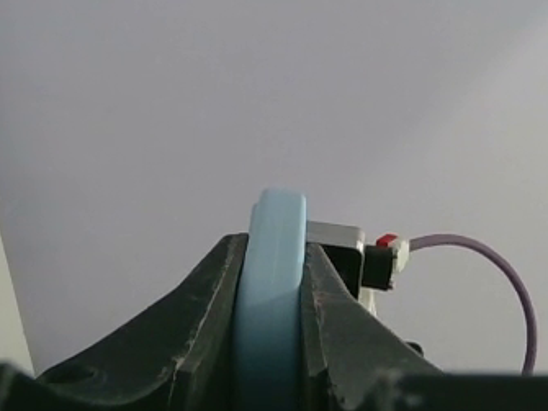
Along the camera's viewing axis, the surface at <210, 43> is 31.2 inches out.
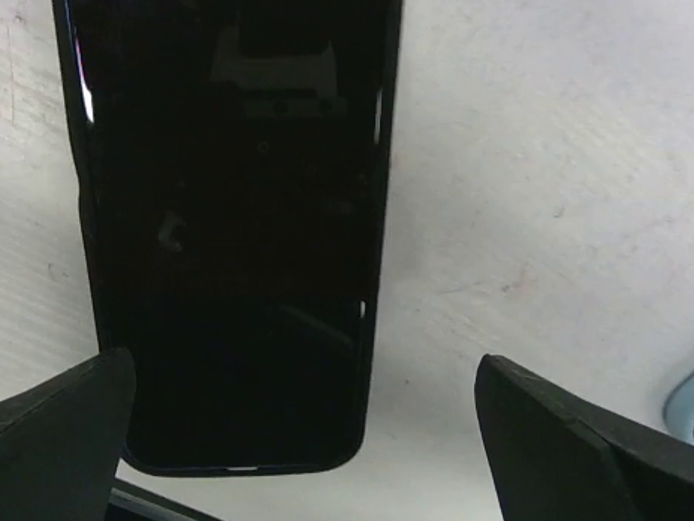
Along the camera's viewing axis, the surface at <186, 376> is 6.7 inches out.
